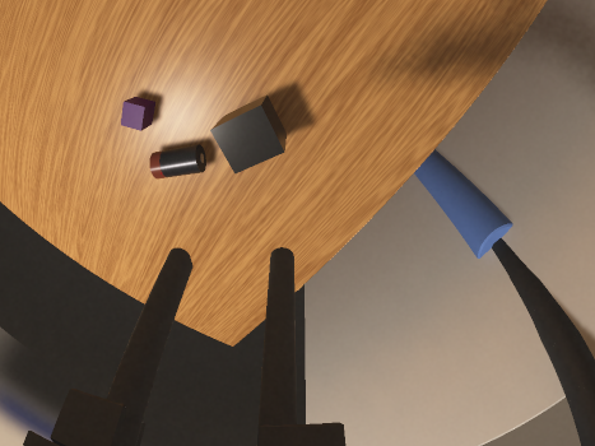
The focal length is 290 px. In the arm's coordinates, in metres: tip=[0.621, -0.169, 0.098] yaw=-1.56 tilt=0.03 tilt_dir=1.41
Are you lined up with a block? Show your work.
Block: at (250, 134)
Spot straight below the gripper: (266, 137)
Error right in the image: about -0.015 m
Error up in the image: about 0.004 m
Image right, in the arm's axes = (cos(yaw), sin(yaw)) = (cos(-1.56), sin(-1.56)) = (0.011, -1.000)
Image up, in the arm's axes = (-sin(yaw), cos(yaw)) = (1.000, 0.011)
Move = error right * image right + error up * image up = -0.015 * (0.011, -1.000) + 0.004 * (1.000, 0.011) = (0.004, 0.015) m
Goal = tip + move = (0.621, -0.169) + (0.004, 0.015) = (0.625, -0.154) m
Length of the move = sqrt(0.004^2 + 0.015^2) = 0.016 m
Lined up (within 0.02 m)? 0.016 < 0.02, so yes
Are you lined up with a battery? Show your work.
Battery: at (177, 162)
Spot straight below the gripper: (266, 137)
Error right in the image: about -0.105 m
Error up in the image: about -0.031 m
Image right, in the arm's axes = (cos(yaw), sin(yaw)) = (cos(-1.56), sin(-1.56)) = (0.011, -1.000)
Image up, in the arm's axes = (-sin(yaw), cos(yaw)) = (1.000, 0.011)
Move = error right * image right + error up * image up = -0.105 * (0.011, -1.000) + (-0.031) * (1.000, 0.011) = (-0.032, 0.105) m
Goal = tip + move = (0.621, -0.169) + (-0.032, 0.105) = (0.589, -0.064) m
Length of the move = sqrt((-0.032)^2 + 0.105^2) = 0.110 m
Lined up (within 0.02 m)? 0.110 >= 0.02, so no
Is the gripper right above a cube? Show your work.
Cube: at (138, 114)
Spot straight below the gripper: (266, 137)
Error right in the image: about -0.146 m
Error up in the image: about 0.029 m
Image right, in the arm's axes = (cos(yaw), sin(yaw)) = (cos(-1.56), sin(-1.56)) = (0.011, -1.000)
Image up, in the arm's axes = (-sin(yaw), cos(yaw)) = (1.000, 0.011)
Move = error right * image right + error up * image up = -0.146 * (0.011, -1.000) + 0.029 * (1.000, 0.011) = (0.027, 0.146) m
Goal = tip + move = (0.621, -0.169) + (0.027, 0.146) = (0.648, -0.023) m
Length of the move = sqrt(0.027^2 + 0.146^2) = 0.148 m
Lined up (within 0.02 m)? 0.148 >= 0.02, so no
